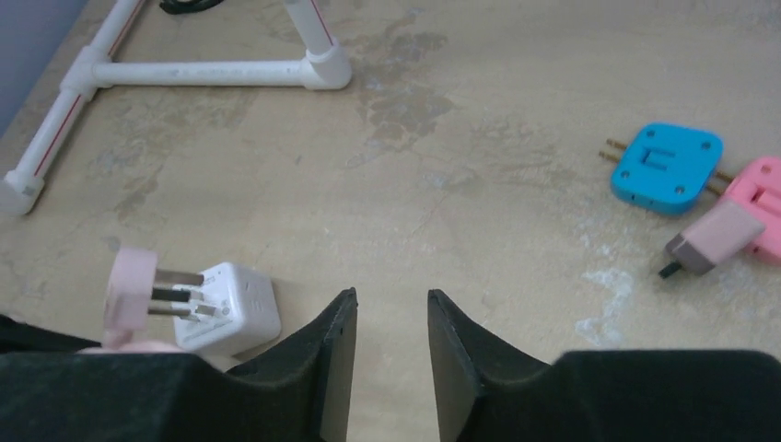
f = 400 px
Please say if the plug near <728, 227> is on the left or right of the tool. Right.
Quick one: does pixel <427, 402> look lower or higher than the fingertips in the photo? Lower.
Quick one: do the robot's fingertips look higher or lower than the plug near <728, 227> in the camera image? Lower.
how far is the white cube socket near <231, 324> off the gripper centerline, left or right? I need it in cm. Left: 11.4 cm.
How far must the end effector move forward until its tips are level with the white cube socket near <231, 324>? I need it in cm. 5.9 cm.
